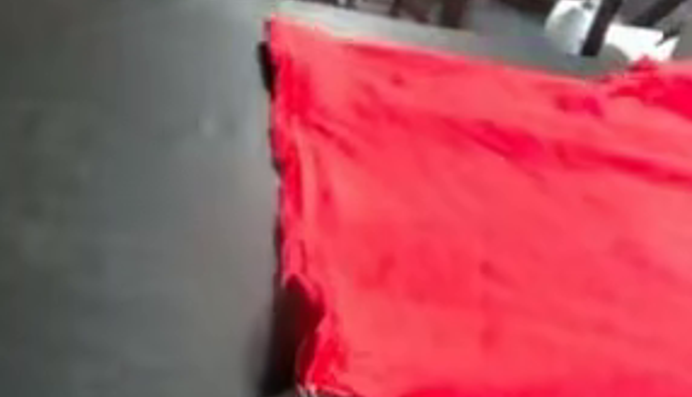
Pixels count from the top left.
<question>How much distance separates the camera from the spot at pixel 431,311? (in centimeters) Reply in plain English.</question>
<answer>From the lens, the spot at pixel 431,311 is about 31 cm away.</answer>
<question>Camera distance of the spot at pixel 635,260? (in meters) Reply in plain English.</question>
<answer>Relative to the camera, the spot at pixel 635,260 sits at a depth of 0.38 m.</answer>
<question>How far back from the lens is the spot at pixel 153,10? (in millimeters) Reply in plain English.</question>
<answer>The distance between the lens and the spot at pixel 153,10 is 527 mm.</answer>
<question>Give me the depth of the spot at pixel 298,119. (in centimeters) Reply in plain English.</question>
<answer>Measured from the camera, the spot at pixel 298,119 is 44 cm away.</answer>
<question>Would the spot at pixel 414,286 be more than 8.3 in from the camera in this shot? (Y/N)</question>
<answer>Y</answer>
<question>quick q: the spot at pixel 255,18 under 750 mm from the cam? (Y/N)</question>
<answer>Y</answer>
